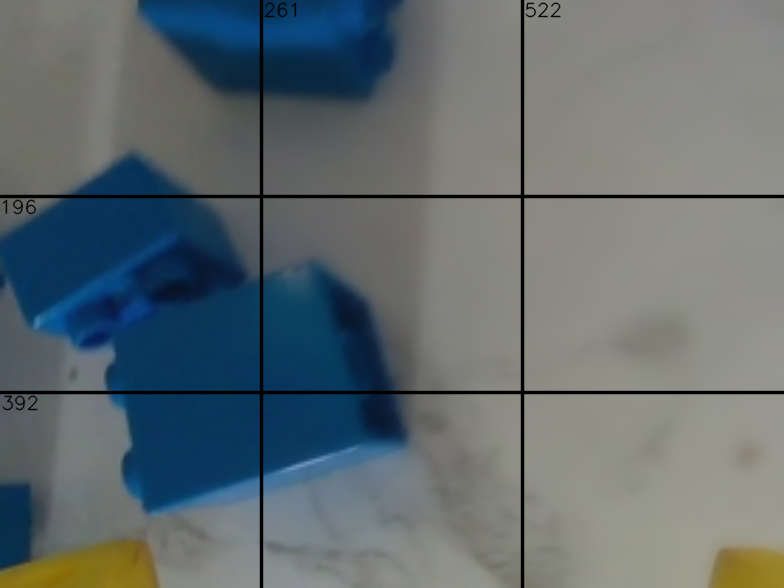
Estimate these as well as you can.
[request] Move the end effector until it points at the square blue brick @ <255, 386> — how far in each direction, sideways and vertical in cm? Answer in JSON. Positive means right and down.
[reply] {"right_cm": -2.8, "down_cm": -1.2}
